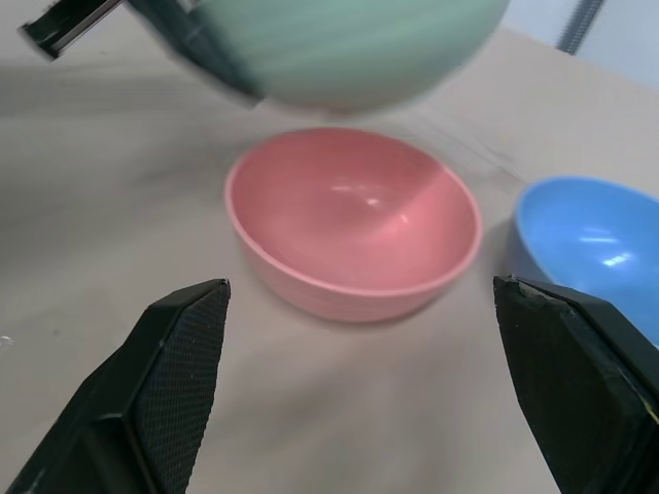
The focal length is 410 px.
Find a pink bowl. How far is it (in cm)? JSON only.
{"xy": [350, 236], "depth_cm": 25.8}
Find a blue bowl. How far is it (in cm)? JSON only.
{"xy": [588, 247], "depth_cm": 25.4}
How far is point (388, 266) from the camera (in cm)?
24.6
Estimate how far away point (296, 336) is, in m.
0.20
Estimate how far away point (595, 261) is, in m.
0.25
